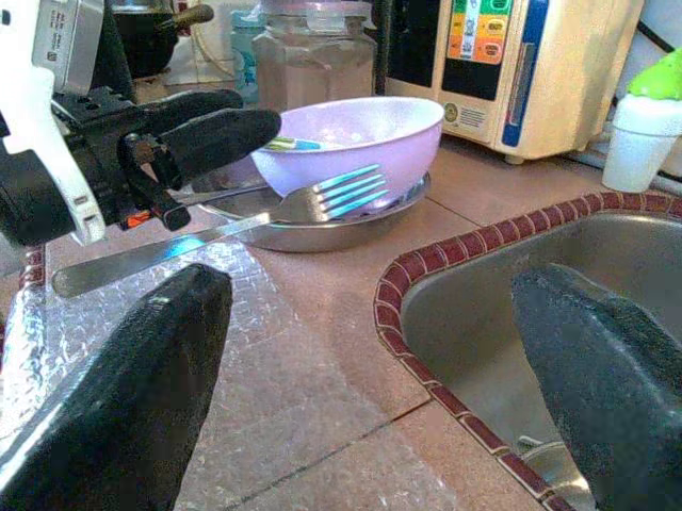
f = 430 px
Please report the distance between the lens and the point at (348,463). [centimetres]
15.0 cm
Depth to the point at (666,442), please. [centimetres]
5.7 cm
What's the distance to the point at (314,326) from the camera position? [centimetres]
21.5 cm
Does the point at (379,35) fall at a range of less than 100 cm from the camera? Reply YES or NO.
YES
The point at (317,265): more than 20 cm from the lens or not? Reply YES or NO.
YES
